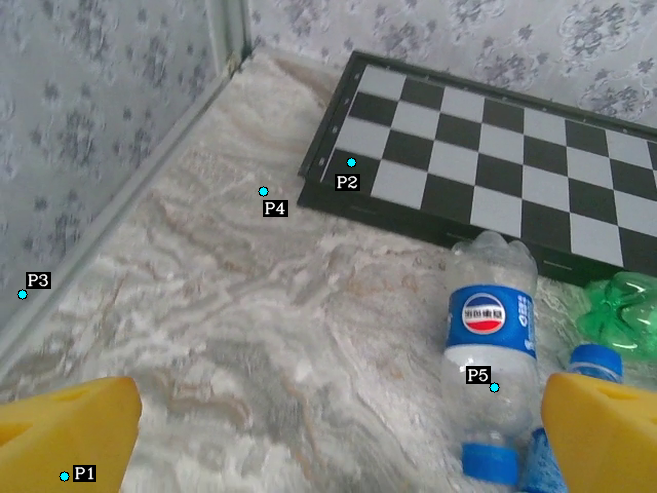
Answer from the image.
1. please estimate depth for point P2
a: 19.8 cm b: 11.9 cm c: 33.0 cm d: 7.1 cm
c: 33.0 cm
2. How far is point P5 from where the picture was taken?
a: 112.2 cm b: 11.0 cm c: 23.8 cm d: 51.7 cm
c: 23.8 cm
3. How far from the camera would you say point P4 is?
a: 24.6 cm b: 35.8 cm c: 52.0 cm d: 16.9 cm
b: 35.8 cm
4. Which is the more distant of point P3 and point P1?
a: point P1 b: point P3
b: point P3
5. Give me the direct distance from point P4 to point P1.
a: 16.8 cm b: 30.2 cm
b: 30.2 cm
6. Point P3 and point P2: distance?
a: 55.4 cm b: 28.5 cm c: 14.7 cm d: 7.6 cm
b: 28.5 cm
